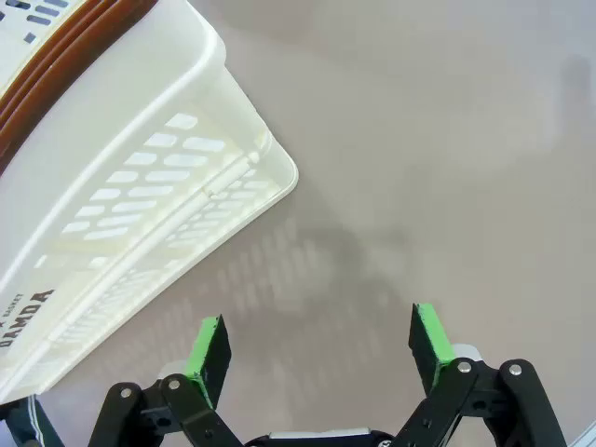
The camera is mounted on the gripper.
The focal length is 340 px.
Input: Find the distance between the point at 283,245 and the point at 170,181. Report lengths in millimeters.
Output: about 127 mm
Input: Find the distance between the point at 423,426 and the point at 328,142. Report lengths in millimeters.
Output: about 216 mm
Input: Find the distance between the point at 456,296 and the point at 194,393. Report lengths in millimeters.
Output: about 201 mm
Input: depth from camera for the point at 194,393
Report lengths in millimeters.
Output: about 89 mm
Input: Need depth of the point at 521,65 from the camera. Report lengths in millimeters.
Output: about 234 mm
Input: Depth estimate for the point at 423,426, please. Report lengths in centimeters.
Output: about 7.2 cm
